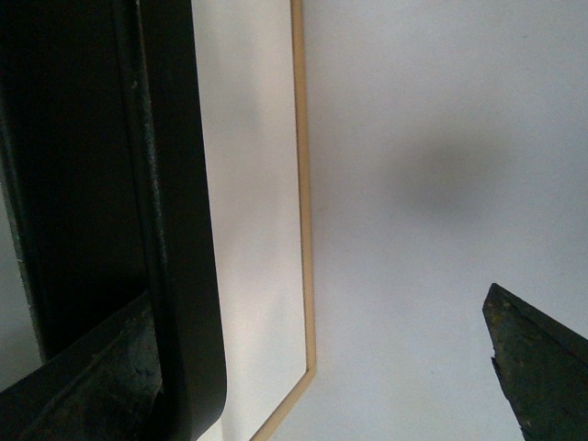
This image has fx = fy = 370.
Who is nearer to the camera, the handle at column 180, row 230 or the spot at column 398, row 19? the handle at column 180, row 230
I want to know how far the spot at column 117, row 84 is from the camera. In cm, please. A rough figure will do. about 8 cm
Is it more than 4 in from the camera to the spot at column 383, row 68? yep
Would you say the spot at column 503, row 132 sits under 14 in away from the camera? yep
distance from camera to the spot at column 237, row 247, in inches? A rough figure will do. about 7 in
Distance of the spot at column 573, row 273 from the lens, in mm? about 175 mm
